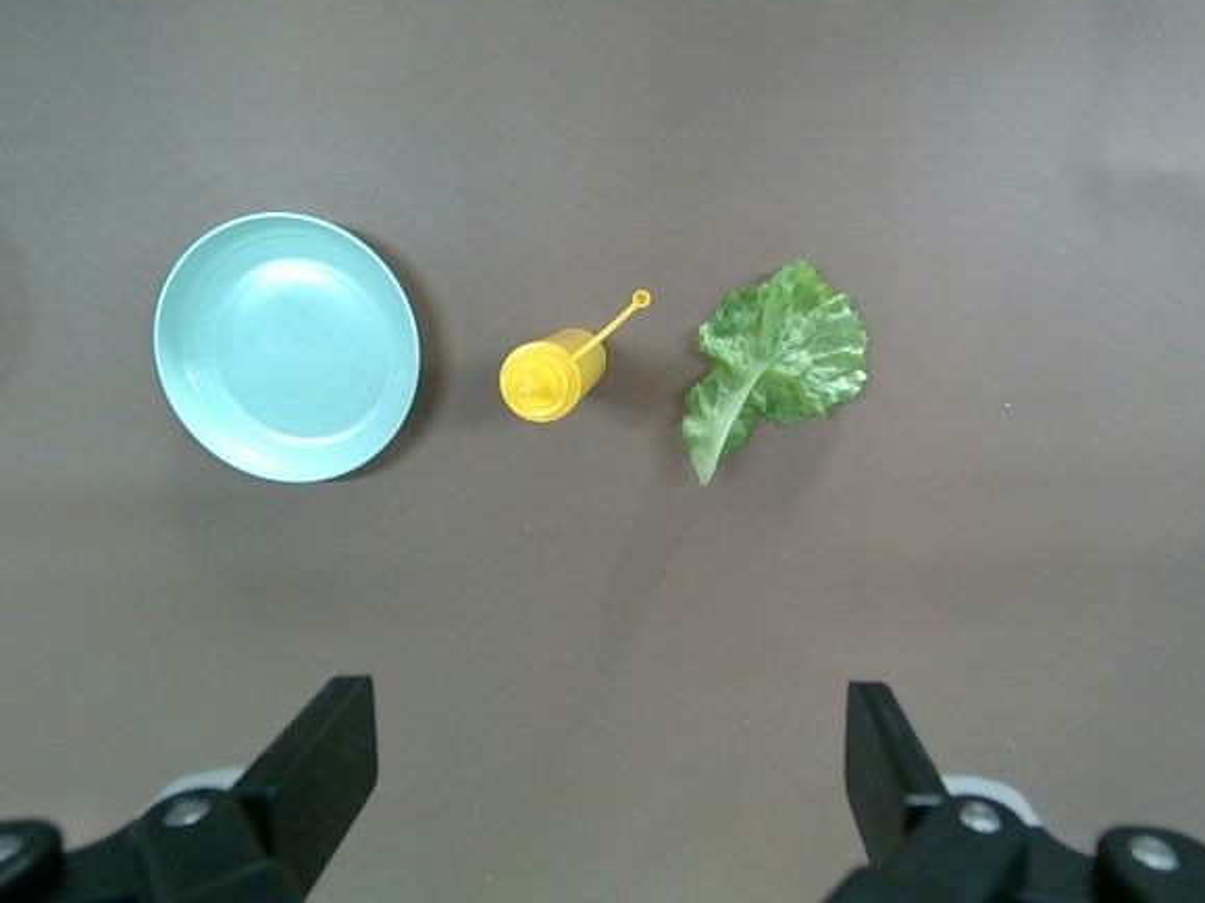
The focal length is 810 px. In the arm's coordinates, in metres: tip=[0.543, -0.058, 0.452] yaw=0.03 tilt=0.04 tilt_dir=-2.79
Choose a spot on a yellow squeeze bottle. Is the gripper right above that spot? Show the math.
Yellow squeeze bottle: pixel (548, 373)
Going straight down, the gripper lands at: (671, 409)
Offset right in the picture ≈ -0.066 m
Offset up in the picture ≈ 0.042 m
Picture right, in the arm's axes = (cos(yaw), sin(yaw)) = (cos(0.03), sin(0.03)) = (1.000, 0.030)
Picture up, in the arm's axes = (-sin(yaw), cos(yaw)) = (-0.030, 1.000)
Move = offset right × picture right + offset up × picture up = -0.066 × (1.000, 0.030) + 0.042 × (-0.030, 1.000) = (-0.067, 0.040) m
Goal = tip + move = (0.543, -0.058) + (-0.067, 0.040) = (0.476, -0.018) m
Length of the move = √((-0.067)² + 0.040²) = 0.078 m
Lined up (within 0.02 m)? 0.078 ≥ 0.02, so no
